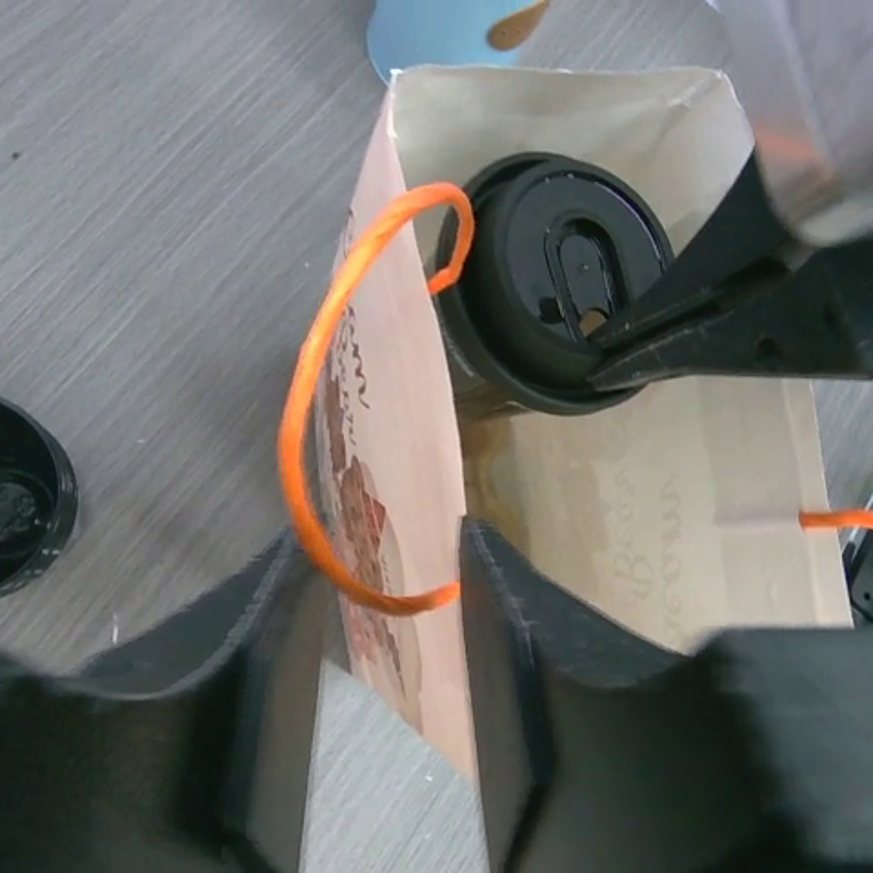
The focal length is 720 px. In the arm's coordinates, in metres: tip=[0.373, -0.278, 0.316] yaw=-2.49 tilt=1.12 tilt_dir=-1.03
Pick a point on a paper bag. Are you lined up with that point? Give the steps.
Paper bag: at (657, 504)
Spot straight below the gripper: (288, 581)
Offset right in the picture ≈ 0.140 m
Offset up in the picture ≈ 0.025 m
Picture right, in the arm's axes = (cos(yaw), sin(yaw)) = (cos(-2.49), sin(-2.49)) = (-0.795, -0.606)
Picture up, in the arm's axes = (-sin(yaw), cos(yaw)) = (0.606, -0.795)
Move = offset right × picture right + offset up × picture up = 0.140 × (-0.795, -0.606) + 0.025 × (0.606, -0.795) = (-0.096, -0.105) m
Goal = tip + move = (0.373, -0.278) + (-0.096, -0.105) = (0.277, -0.383) m
Distance to move = √((-0.096)² + (-0.105)²) = 0.142 m
Lined up (within 0.02 m)? 0.142 ≥ 0.02, so no
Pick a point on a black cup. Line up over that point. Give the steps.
Black cup: at (570, 246)
Spot straight below the gripper: (288, 581)
Offset right in the picture ≈ 0.068 m
Offset up in the picture ≈ 0.095 m
Picture right, in the arm's axes = (cos(yaw), sin(yaw)) = (cos(-2.49), sin(-2.49)) = (-0.795, -0.606)
Picture up, in the arm's axes = (-sin(yaw), cos(yaw)) = (0.606, -0.795)
Move = offset right × picture right + offset up × picture up = 0.068 × (-0.795, -0.606) + 0.095 × (0.606, -0.795) = (0.004, -0.117) m
Goal = tip + move = (0.373, -0.278) + (0.004, -0.117) = (0.377, -0.395) m
Distance to move = √(0.004² + (-0.117)²) = 0.117 m
Lined up already (within 0.02 m)? 0.117 ≥ 0.02, so no
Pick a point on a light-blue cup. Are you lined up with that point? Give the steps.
Light-blue cup: at (411, 31)
Spot straight below the gripper: (288, 581)
Offset right in the picture ≈ 0.062 m
Offset up in the picture ≈ 0.347 m
Picture right, in the arm's axes = (cos(yaw), sin(yaw)) = (cos(-2.49), sin(-2.49)) = (-0.795, -0.606)
Picture up, in the arm's axes = (-sin(yaw), cos(yaw)) = (0.606, -0.795)
Move = offset right × picture right + offset up × picture up = 0.062 × (-0.795, -0.606) + 0.347 × (0.606, -0.795) = (0.161, -0.313) m
Goal = tip + move = (0.373, -0.278) + (0.161, -0.313) = (0.534, -0.591) m
Distance to move = √(0.161² + (-0.313)²) = 0.352 m
Lined up (within 0.02 m)? 0.352 ≥ 0.02, so no
